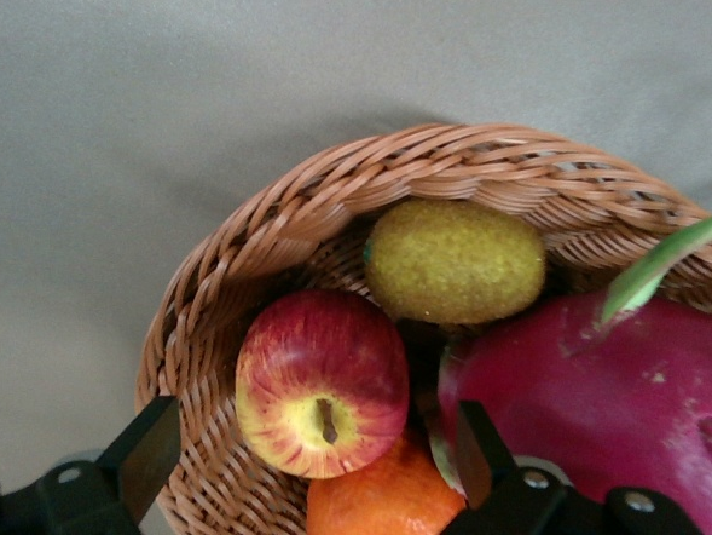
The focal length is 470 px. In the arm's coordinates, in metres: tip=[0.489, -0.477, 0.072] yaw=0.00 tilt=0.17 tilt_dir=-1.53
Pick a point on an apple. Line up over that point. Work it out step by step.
Apple: at (322, 384)
Going straight down, the gripper lands at: (319, 416)
Offset right in the picture ~ 0.001 m
Offset up in the picture ~ 0.016 m
Picture right, in the arm's axes = (cos(yaw), sin(yaw)) = (cos(0.00), sin(0.00)) = (1.000, 0.000)
Picture up, in the arm's axes = (-sin(yaw), cos(yaw)) = (0.000, 1.000)
Move = offset right * picture right + offset up * picture up = 0.001 * (1.000, 0.000) + 0.016 * (0.000, 1.000) = (0.001, 0.016) m
Target = tip + move = (0.489, -0.477) + (0.001, 0.016) = (0.490, -0.461) m
Length of the move = sqrt(0.001**2 + 0.016**2) = 0.016 m
Lined up before moving (within 0.02 m)? 0.016 < 0.02, so yes
